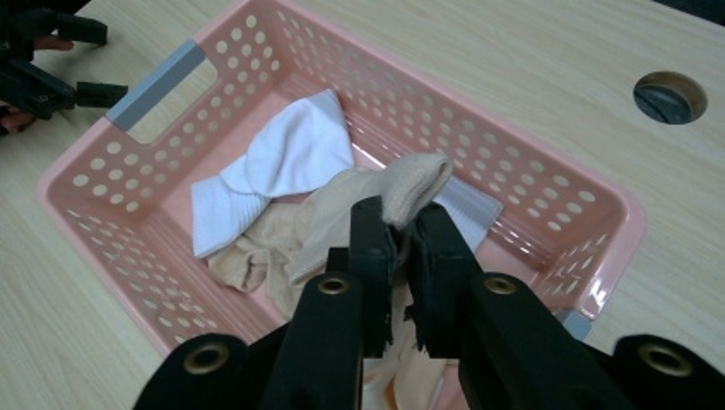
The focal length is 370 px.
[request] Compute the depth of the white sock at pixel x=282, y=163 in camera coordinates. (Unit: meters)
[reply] The camera is 0.285 m from the white sock at pixel x=282, y=163.
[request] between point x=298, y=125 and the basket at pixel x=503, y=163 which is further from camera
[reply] Looks like point x=298, y=125.
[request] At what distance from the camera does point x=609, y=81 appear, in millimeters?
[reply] Depth: 296 mm.
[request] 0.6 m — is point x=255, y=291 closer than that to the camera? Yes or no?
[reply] yes
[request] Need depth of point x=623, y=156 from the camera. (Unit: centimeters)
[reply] About 27.3 cm from the camera.
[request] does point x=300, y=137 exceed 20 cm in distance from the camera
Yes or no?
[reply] yes
